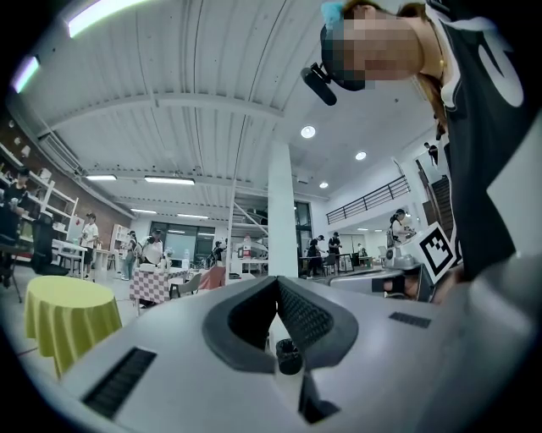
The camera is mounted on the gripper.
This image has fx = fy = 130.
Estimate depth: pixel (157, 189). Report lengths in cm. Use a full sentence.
The camera is separated from pixel (157, 189) by 309.6 cm.
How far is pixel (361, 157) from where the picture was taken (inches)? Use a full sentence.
Pixel (361, 157) appears at a camera distance of 205.3 in.
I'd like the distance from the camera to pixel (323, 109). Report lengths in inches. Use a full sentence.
From where the picture was taken, pixel (323, 109) is about 127.3 in away.
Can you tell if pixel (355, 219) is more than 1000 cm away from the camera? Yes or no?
No
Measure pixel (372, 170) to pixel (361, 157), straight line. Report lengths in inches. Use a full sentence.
Going straight from pixel (372, 170) to pixel (361, 157) covers 47.9 in.
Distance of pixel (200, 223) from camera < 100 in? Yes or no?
No
